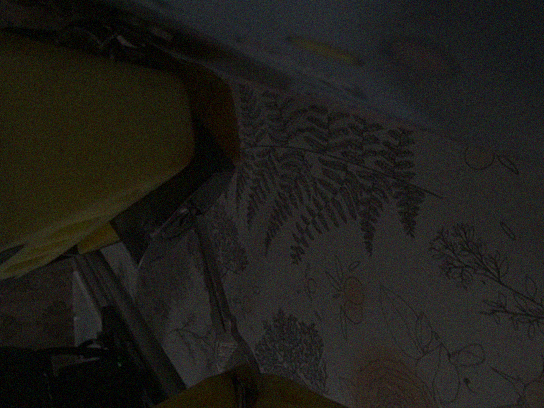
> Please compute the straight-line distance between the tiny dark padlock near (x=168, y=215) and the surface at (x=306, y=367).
From the tiny dark padlock near (x=168, y=215) to the surface at (x=306, y=367) it is 0.131 metres.
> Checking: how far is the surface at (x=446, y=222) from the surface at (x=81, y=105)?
The vector from the surface at (x=446, y=222) to the surface at (x=81, y=105) has a length of 0.107 metres.
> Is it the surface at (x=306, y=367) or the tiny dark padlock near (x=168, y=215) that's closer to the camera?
Of the tiny dark padlock near (x=168, y=215) and the surface at (x=306, y=367), the one nearer the lens is the tiny dark padlock near (x=168, y=215).
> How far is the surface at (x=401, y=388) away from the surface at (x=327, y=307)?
Measured point to point, the surface at (x=401, y=388) and the surface at (x=327, y=307) are 0.041 metres apart.
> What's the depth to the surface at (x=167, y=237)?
The distance between the lens and the surface at (x=167, y=237) is 0.097 metres.
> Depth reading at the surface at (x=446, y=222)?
Along the camera's viewing axis, the surface at (x=446, y=222) is 0.136 metres out.
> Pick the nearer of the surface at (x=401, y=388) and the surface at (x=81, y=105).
Looking at the surface at (x=401, y=388) and the surface at (x=81, y=105), the camera sits closer to the surface at (x=81, y=105).
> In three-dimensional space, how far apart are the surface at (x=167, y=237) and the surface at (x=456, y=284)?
The segment joining the surface at (x=167, y=237) and the surface at (x=456, y=284) has a length of 0.086 metres.
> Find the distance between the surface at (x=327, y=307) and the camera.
The camera is separated from the surface at (x=327, y=307) by 0.182 metres.
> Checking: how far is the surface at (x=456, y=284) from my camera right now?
The camera depth at the surface at (x=456, y=284) is 0.135 metres.
